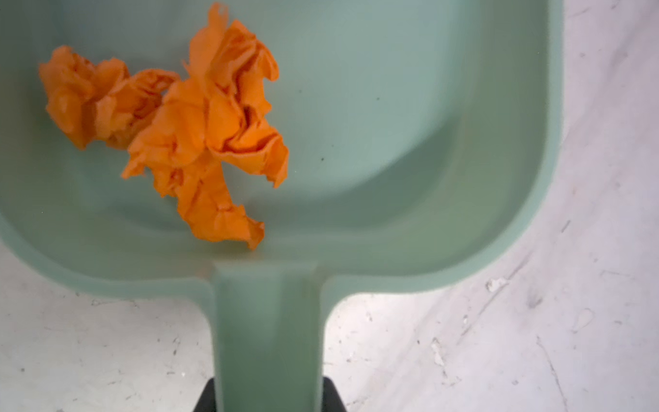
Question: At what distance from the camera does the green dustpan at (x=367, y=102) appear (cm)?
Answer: roughly 11 centimetres

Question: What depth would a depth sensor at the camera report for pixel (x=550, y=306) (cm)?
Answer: roughly 14 centimetres

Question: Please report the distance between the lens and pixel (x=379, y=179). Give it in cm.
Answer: roughly 11 centimetres

